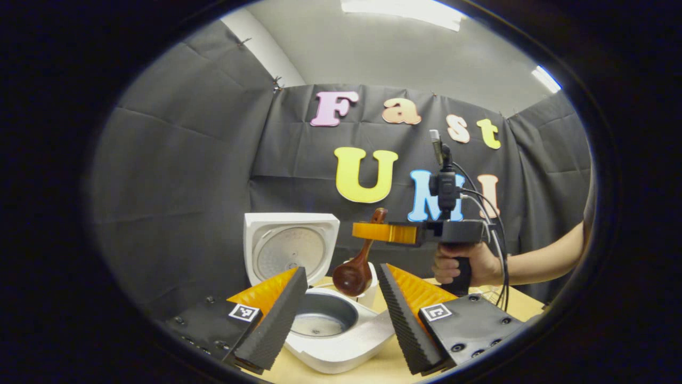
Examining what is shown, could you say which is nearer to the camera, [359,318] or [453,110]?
[359,318]

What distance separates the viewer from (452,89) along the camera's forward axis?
1.61 meters

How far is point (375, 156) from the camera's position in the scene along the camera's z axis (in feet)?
3.05

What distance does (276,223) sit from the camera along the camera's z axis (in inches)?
12.80

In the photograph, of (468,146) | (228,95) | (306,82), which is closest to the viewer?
(228,95)

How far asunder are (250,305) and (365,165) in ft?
3.06

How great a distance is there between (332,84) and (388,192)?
1.01m

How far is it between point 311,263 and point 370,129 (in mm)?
890

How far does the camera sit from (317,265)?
468 millimetres

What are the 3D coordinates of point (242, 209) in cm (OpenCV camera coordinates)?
(-58.3, 9.8, 86.4)

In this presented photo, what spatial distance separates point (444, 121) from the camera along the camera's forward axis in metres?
0.90

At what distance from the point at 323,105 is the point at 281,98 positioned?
1.174 ft

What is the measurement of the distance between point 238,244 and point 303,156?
70.9 cm

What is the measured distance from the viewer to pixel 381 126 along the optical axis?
0.95 m

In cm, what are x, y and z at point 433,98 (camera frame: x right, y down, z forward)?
(67.6, -81.3, 93.2)

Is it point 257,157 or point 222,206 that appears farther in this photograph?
point 257,157

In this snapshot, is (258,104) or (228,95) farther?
(258,104)

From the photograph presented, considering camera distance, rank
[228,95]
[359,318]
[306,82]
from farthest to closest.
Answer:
1. [306,82]
2. [228,95]
3. [359,318]

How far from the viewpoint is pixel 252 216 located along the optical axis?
303 millimetres

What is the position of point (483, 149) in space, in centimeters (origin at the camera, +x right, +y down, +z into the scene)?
(97.6, -36.1, 83.0)

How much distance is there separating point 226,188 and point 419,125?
3.974ft

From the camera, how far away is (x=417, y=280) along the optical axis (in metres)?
0.11

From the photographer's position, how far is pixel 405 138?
3.048 ft
